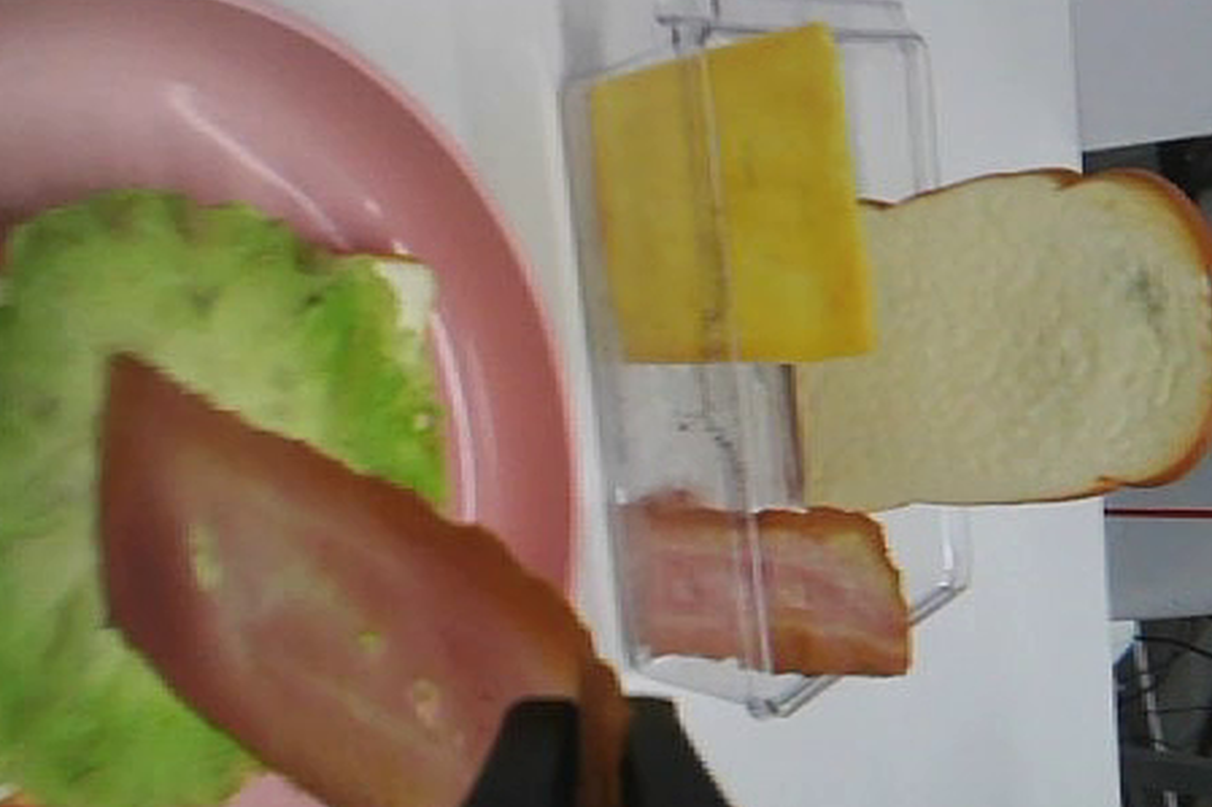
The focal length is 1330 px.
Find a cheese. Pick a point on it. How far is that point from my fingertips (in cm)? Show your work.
Where the fingertips would meet: at (579, 792), depth ~ 12.1 cm
Cheese: at (762, 284), depth ~ 33.5 cm
Forward = object depth - fingertip depth = 33.5 - 12.1 = 21.4 cm
Right of the fingertips ~ 4.6 cm
Down from the fingertips ~ -7.1 cm
Total distance = sqrt(forward**2 + right**2 + down**2) = sqrt(21.4**2 + 4.6**2 + (-7.1)**2) = 23.0 cm
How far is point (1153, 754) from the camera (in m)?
2.923
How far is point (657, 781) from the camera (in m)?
0.099
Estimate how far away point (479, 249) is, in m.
0.302
